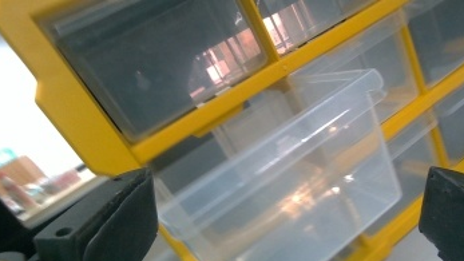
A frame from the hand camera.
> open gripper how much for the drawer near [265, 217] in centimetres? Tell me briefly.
Approximately 11.3 cm.
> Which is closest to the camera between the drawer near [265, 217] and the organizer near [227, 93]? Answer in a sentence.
The drawer is in front.
